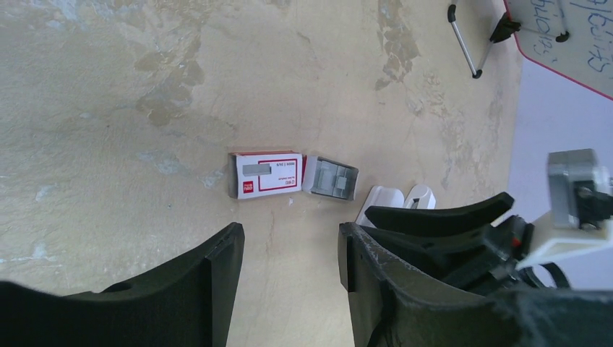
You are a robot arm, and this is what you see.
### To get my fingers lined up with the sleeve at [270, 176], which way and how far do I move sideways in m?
left 0.028 metres

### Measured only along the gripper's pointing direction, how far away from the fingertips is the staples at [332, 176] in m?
around 0.147 metres

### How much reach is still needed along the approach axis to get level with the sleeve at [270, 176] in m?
around 0.105 metres

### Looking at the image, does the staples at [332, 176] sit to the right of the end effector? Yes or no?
yes

